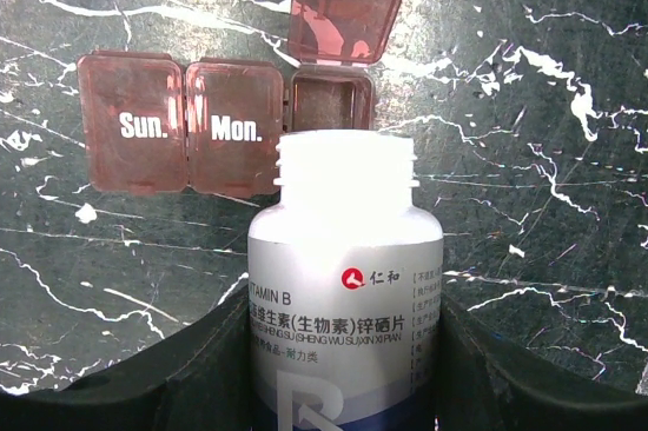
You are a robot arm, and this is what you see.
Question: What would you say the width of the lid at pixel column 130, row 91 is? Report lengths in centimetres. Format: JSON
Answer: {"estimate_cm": 2.7}

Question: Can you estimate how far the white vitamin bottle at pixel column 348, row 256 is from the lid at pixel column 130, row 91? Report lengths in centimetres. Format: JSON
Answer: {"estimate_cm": 8.3}

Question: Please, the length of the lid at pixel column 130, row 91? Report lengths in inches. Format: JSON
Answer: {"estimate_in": 1.5}

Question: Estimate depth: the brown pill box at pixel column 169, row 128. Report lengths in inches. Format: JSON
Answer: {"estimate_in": 5.3}

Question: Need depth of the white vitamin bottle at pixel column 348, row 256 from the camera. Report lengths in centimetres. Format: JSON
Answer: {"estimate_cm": 9.8}

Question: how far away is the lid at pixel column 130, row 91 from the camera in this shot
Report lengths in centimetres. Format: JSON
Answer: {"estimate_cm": 12.9}

